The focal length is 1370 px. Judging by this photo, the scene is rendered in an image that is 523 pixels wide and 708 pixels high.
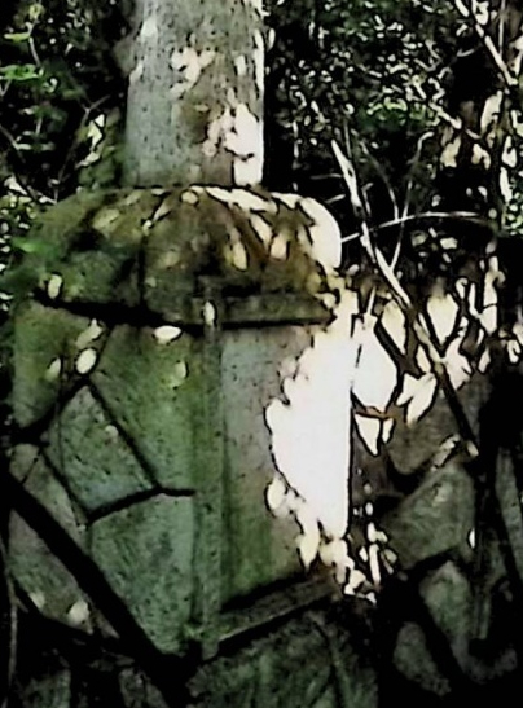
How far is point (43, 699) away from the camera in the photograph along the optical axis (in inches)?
53.9

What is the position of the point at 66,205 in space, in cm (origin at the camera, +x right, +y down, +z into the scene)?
(-20, -15, 138)

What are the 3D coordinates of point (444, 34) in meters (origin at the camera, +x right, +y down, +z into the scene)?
(0.22, -0.38, 1.61)

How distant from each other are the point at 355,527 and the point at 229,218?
0.38 meters

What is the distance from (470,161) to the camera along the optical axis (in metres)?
1.61

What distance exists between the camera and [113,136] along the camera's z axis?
1.40 metres

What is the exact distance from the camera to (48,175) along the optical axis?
1.40 m

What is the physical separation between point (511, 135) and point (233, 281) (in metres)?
0.44

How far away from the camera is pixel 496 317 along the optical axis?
5.53 ft

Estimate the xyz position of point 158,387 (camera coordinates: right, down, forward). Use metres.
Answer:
(-0.10, 0.03, 1.34)

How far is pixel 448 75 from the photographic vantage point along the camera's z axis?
1609 millimetres

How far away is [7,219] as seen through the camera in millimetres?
1392

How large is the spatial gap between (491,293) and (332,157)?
0.93 feet

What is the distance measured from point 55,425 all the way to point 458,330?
22.1 inches

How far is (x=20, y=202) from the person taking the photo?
4.55 ft

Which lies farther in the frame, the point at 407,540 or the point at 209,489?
the point at 407,540

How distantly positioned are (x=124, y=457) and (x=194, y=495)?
0.25 ft

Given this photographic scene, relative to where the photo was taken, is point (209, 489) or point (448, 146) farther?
point (448, 146)

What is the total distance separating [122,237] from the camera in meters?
1.35

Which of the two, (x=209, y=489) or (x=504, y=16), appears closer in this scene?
(x=209, y=489)

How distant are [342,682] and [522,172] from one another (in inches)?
24.4
